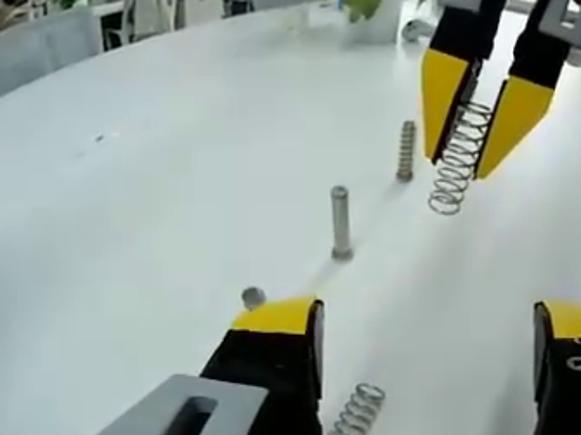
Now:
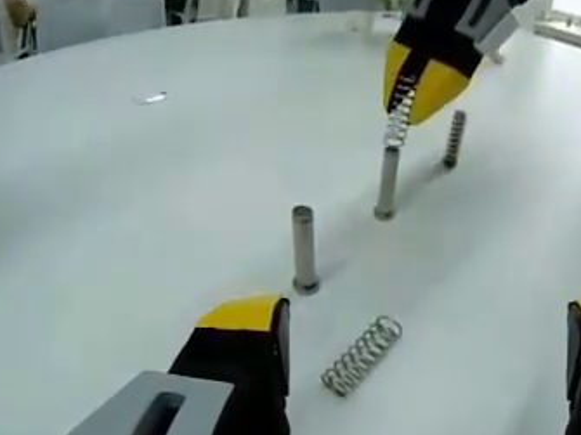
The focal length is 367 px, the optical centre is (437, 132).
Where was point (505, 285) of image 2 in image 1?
[484, 315]
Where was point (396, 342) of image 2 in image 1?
[379, 406]
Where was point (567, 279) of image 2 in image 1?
[548, 296]
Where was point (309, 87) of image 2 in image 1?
[247, 104]
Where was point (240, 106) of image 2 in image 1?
[178, 140]
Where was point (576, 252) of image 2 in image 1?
[553, 261]
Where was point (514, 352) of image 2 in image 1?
[504, 391]
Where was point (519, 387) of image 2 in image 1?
[515, 427]
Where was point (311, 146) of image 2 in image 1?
[255, 179]
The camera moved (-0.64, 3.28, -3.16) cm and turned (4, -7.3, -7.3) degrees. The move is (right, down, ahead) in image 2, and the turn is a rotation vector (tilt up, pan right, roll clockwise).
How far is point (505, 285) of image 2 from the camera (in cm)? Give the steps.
Same point in image 1: (484, 315)
Lens distortion: too large to triangulate
Depth ≈ 23.3 cm
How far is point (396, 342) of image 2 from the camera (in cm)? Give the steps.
Same point in image 1: (379, 406)
Lens distortion: too large to triangulate
Depth ≈ 17.7 cm
